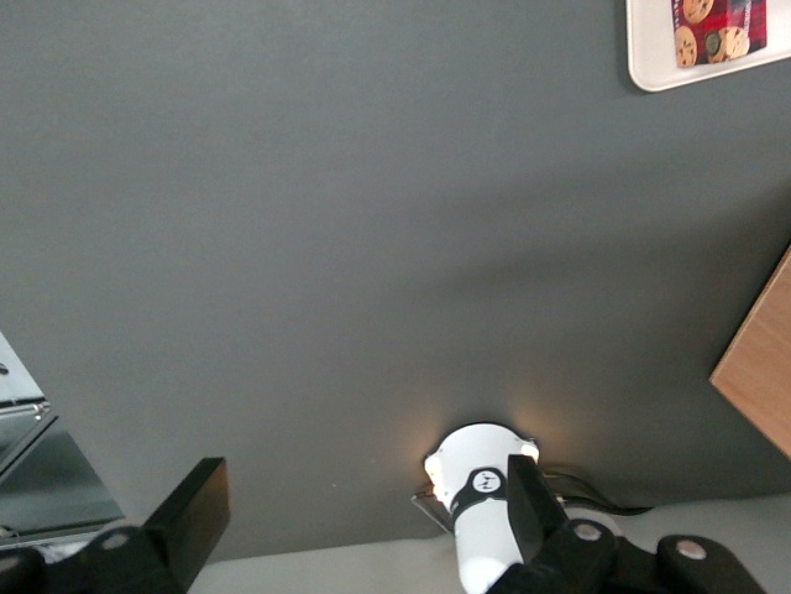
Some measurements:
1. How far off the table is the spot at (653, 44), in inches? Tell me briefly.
The spot at (653, 44) is 0.0 inches above the table.
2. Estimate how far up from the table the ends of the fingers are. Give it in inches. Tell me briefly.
To bring its tips level with the table, the hand must descend 19.2 inches.
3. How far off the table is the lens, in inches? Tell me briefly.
The camera is 24.1 inches above the table.
